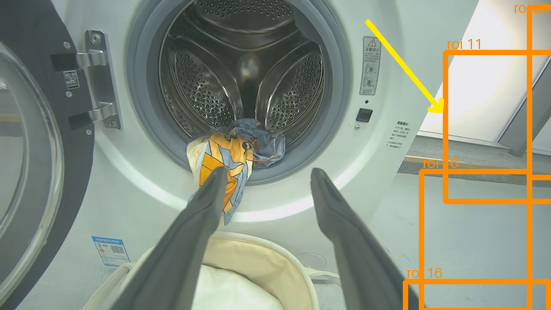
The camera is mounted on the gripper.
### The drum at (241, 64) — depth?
612 mm

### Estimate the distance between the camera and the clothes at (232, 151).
402 mm

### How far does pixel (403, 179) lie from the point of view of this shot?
1159 mm

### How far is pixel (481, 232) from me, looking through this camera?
872 mm

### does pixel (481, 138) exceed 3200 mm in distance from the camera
no

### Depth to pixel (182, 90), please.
633 mm

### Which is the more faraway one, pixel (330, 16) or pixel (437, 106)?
pixel (437, 106)

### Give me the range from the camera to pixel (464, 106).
1363 mm

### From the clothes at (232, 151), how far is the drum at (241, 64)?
326 mm

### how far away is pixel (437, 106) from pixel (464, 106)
201 mm

